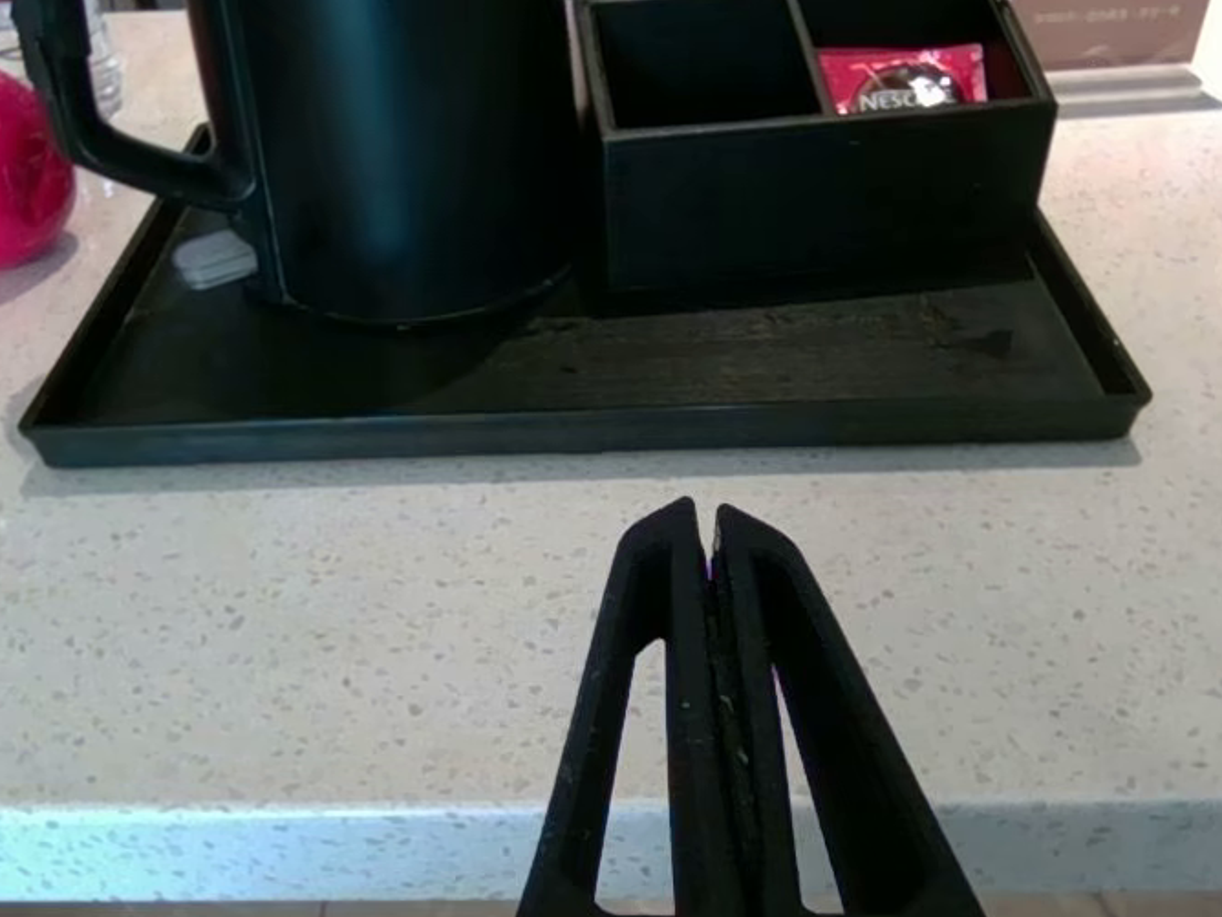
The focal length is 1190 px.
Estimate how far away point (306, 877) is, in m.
0.302
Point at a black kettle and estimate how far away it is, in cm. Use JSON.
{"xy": [386, 169], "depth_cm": 39.7}
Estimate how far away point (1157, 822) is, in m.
0.286
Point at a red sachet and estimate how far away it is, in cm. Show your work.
Position in the image: (882, 77)
Opposite edges: (826, 81), (985, 76)
Size in pixels = √((985 - 826)² + (81 - 76)²) = 159 px
Real size ≈ 6.2 cm
Distance = focal length · real size / size in pixels = 1190 · 6.2 / 159 = 46.4 cm
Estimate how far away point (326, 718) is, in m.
0.311
